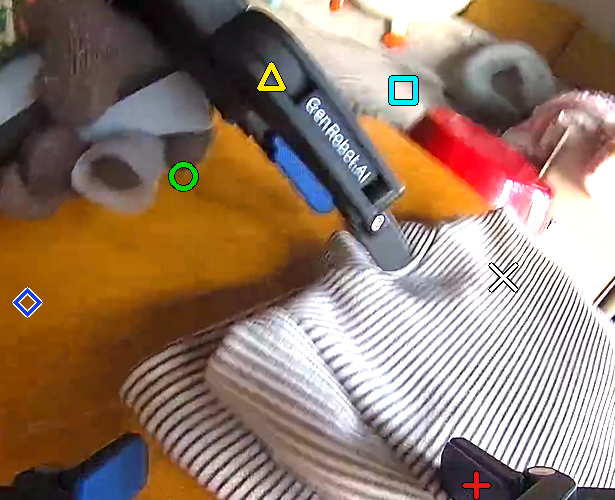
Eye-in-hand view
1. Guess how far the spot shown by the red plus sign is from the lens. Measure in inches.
Looks like 4.2 inches.
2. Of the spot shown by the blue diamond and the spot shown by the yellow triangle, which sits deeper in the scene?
The farther one is the spot shown by the blue diamond.
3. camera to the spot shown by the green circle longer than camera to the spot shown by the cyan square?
Nope
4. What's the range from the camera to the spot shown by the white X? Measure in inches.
Around 11.9 inches.
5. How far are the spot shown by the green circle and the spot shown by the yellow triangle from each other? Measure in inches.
Around 6.9 inches, point to point.
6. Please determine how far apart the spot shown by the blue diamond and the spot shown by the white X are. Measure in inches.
Just about 10.8 inches.
